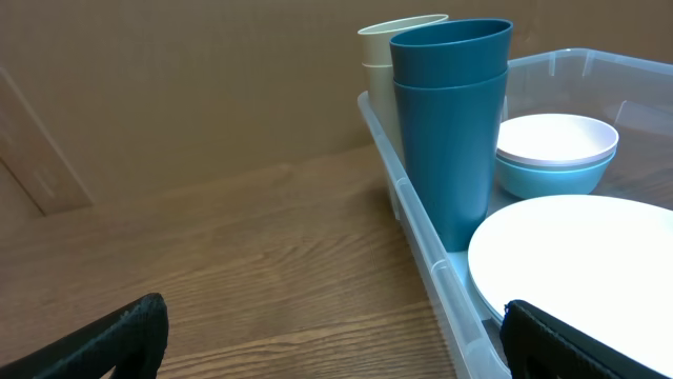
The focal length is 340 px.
- Need the vertical delta between the gripper's pointing axis and the blue cup at (449, 54) in gripper coordinates. (Unit: cm) Number only. Use signs: + is up.
= 5.4
- How much should the hand move in the plane at right angles to the fingers to point right at the container at (608, 87) in cm? Number only. Count left and up as positive.
= -29.7, 1.0
- Estimate how far the blue cup at (449, 54) sits to the left or right of the gripper tips. (Unit: cm) Number only. Positive means left.
= -7.7
- I need the approach-axis distance from the fingertips to the blue cup at (449, 54). (Unit: cm) Number only.
= 18.0
- The container at (608, 87) — how far ahead of the fingertips along the approach axis in cm? Number only.
= 31.4
